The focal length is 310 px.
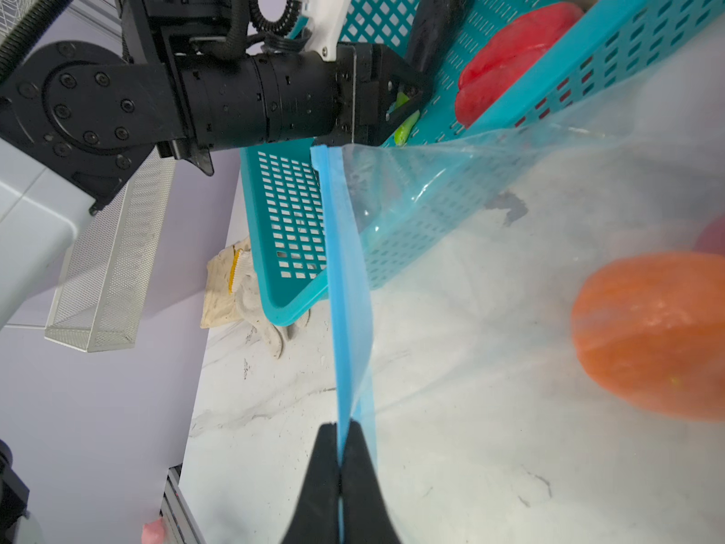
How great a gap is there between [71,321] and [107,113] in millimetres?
458

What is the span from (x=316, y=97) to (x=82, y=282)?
1.588 feet

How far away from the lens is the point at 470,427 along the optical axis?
222 mm

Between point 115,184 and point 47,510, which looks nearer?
point 115,184

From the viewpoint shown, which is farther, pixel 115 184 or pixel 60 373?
pixel 60 373

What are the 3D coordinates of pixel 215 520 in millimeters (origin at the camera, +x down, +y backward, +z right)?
(331, -427, -211)

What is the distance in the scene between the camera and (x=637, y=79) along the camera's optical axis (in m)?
0.180

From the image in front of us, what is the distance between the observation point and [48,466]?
453mm

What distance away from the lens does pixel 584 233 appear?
0.647ft

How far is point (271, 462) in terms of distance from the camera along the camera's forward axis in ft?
1.202

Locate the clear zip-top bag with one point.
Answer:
(519, 282)

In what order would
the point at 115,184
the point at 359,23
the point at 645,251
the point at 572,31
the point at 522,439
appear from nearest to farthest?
the point at 572,31
the point at 115,184
the point at 645,251
the point at 522,439
the point at 359,23

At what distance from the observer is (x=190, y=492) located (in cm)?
49.9

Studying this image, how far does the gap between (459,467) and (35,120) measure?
306 mm

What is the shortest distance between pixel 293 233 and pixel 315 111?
4.41 inches

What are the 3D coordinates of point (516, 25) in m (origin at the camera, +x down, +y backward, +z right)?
(-0.135, -0.183, 0.089)

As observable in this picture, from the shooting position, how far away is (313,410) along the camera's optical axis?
0.332 m

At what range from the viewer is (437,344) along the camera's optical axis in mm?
249
